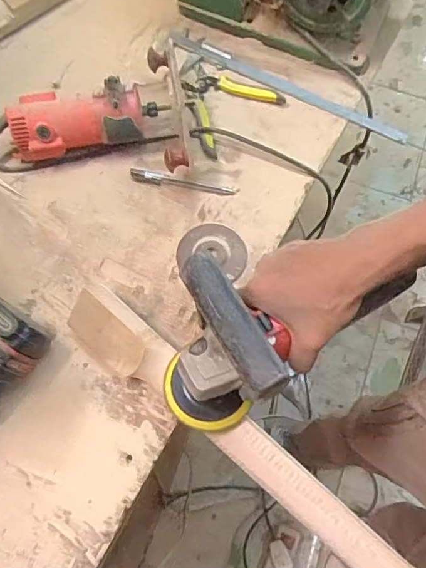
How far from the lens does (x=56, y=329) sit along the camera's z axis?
0.568m

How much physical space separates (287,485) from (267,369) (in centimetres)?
19.6

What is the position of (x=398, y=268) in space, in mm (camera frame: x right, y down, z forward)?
(146, -12, 365)

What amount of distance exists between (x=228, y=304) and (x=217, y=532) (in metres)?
0.966

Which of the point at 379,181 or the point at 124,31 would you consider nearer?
the point at 124,31

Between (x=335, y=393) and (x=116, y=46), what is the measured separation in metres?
0.958

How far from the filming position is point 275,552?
1059 mm

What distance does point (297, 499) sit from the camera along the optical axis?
0.459 metres

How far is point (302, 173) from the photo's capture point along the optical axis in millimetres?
636

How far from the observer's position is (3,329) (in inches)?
19.28

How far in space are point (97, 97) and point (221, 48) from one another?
8.99 inches

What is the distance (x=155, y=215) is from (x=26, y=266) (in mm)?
177

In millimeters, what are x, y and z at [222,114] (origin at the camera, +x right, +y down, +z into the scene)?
(14, -244, 669)

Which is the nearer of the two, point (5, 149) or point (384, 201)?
point (5, 149)

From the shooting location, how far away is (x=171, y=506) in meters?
1.122

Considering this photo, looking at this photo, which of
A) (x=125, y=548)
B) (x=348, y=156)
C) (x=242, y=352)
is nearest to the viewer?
(x=242, y=352)

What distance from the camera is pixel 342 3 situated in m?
0.607

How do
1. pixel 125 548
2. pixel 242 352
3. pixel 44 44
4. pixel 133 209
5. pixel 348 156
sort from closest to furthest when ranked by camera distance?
1. pixel 242 352
2. pixel 133 209
3. pixel 44 44
4. pixel 348 156
5. pixel 125 548

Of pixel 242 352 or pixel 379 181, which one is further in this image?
pixel 379 181

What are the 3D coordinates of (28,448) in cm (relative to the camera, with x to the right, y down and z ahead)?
(-20.7, 18.4, 51.7)

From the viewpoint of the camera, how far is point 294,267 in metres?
0.405

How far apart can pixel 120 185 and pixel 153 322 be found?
19.9cm

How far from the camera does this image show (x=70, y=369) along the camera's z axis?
548mm
